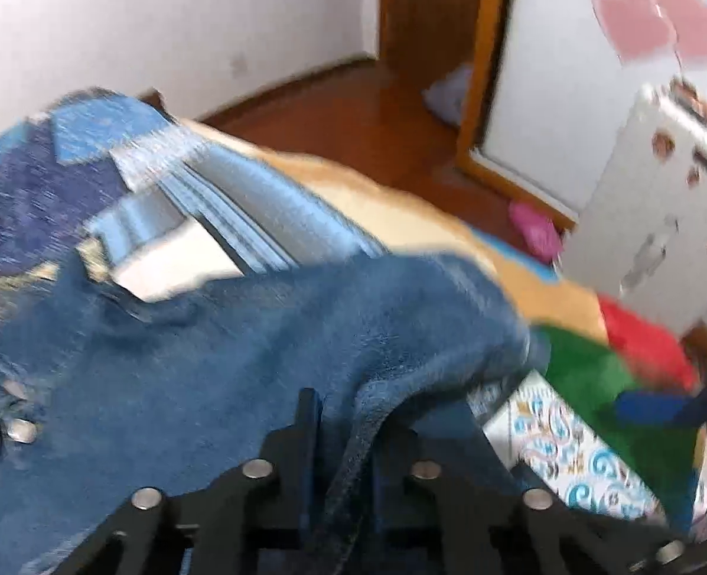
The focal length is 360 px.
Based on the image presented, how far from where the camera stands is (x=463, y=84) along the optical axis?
1.225 meters

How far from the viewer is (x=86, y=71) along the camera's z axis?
84.3cm

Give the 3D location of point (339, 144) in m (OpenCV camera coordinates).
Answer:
(-0.049, -0.544, 1.307)

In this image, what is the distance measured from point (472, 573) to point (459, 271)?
0.560 feet

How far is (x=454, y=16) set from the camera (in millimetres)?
1287

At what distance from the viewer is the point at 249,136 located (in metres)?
1.359

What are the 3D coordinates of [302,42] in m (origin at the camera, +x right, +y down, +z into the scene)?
(-0.242, -1.215, 1.487)

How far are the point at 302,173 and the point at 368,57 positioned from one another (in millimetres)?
1959

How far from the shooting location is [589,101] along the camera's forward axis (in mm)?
718

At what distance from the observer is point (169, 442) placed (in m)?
0.162

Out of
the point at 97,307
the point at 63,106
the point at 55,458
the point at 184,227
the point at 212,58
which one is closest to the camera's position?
the point at 55,458

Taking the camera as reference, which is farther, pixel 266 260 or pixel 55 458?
pixel 266 260

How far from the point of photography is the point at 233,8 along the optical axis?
1.114 m

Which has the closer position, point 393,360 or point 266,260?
point 393,360

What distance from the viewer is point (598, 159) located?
802 mm

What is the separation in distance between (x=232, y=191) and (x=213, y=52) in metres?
1.356

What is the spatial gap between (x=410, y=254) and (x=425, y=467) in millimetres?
140

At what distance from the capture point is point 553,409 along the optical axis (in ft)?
0.580

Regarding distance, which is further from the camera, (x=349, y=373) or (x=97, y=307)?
(x=97, y=307)

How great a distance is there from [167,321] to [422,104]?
64.86 inches

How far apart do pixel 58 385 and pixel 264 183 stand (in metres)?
0.233

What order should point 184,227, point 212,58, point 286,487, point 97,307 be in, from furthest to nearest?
point 212,58 → point 184,227 → point 97,307 → point 286,487

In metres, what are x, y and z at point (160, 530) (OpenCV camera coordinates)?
(-0.041, 0.051, 0.056)
